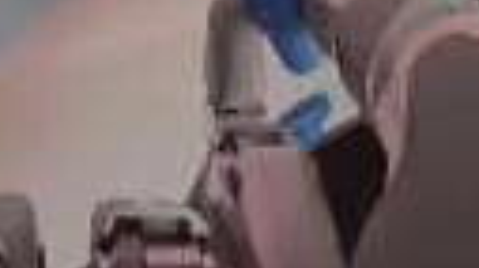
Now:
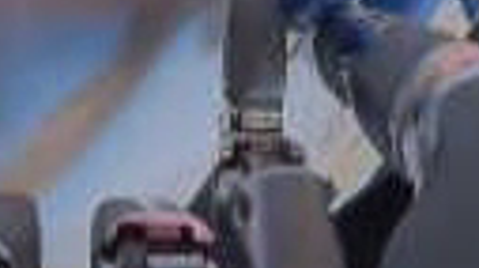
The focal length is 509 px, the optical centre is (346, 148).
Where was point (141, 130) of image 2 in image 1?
out of view
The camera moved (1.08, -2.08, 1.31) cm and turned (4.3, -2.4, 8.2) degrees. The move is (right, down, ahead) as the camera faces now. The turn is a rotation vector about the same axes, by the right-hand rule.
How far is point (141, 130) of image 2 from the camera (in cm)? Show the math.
In image 1: out of view, so can't triangulate
Depth by eye ≈ 14.6 cm
